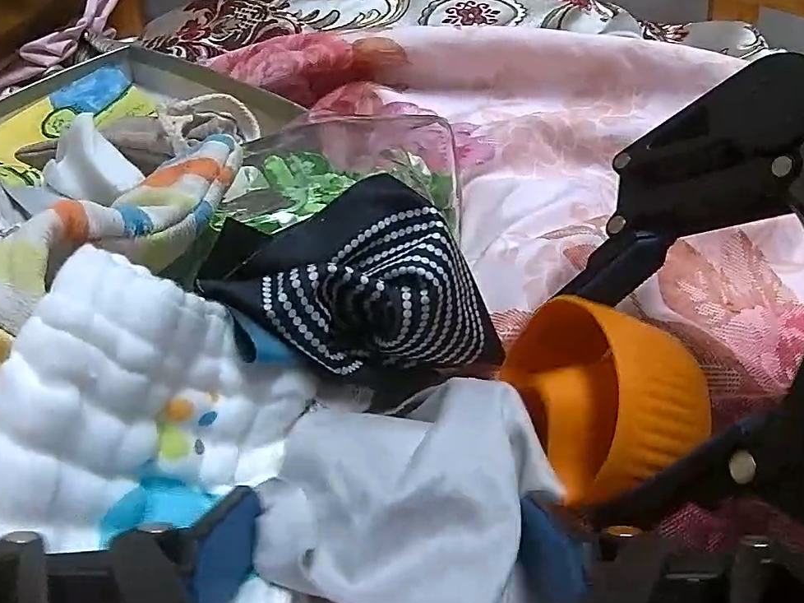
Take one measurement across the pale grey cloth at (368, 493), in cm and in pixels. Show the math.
Actual size ≈ 6.4 cm
Opposite edges: (269, 482), (520, 510)
Apparent size = √((520 - 269)² + (510 - 482)²) = 253 px
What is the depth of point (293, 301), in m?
0.178
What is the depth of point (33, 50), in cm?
49.4
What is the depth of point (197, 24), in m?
0.469
